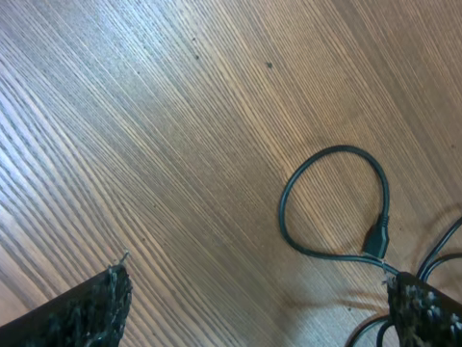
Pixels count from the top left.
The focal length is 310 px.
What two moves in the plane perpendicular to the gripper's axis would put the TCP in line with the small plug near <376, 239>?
The gripper should go 11.5 cm right and 12.9 cm down.
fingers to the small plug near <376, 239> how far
Around 25.6 cm, I'd say.
